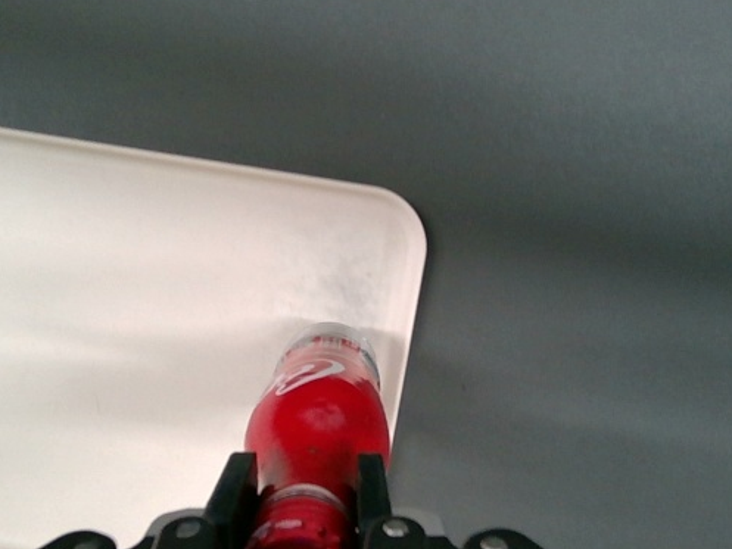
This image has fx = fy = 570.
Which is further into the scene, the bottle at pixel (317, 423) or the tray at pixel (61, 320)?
Given the bottle at pixel (317, 423) and the tray at pixel (61, 320), the farther one from the lens is the tray.
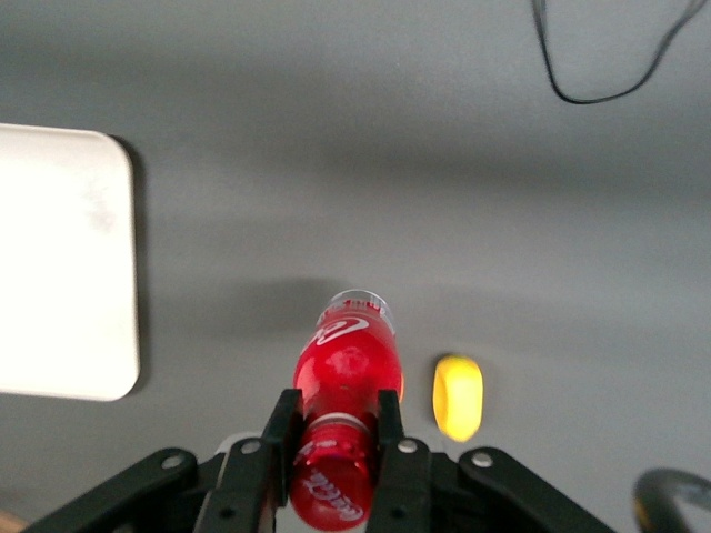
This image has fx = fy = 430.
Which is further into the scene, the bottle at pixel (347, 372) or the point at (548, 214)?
Given the bottle at pixel (347, 372) and the point at (548, 214), the farther one from the lens is the point at (548, 214).
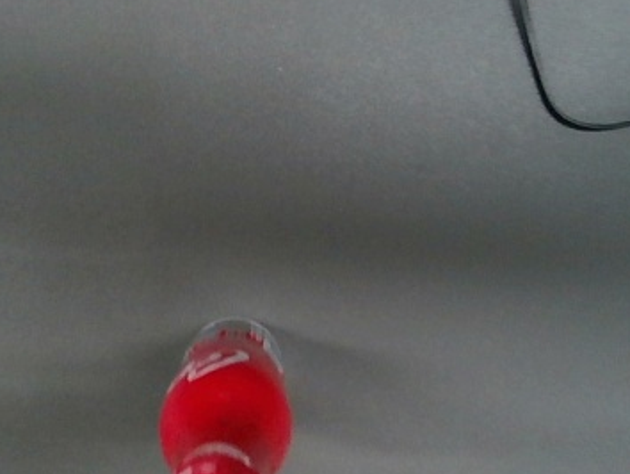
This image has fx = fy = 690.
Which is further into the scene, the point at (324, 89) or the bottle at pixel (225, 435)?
Given the point at (324, 89) and the bottle at pixel (225, 435), the farther one from the lens is the point at (324, 89).
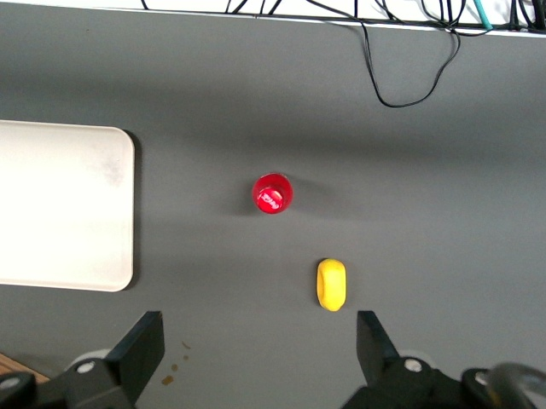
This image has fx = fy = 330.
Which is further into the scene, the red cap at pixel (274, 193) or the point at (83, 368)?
Given the red cap at pixel (274, 193) and the point at (83, 368), the farther one from the lens is the red cap at pixel (274, 193).
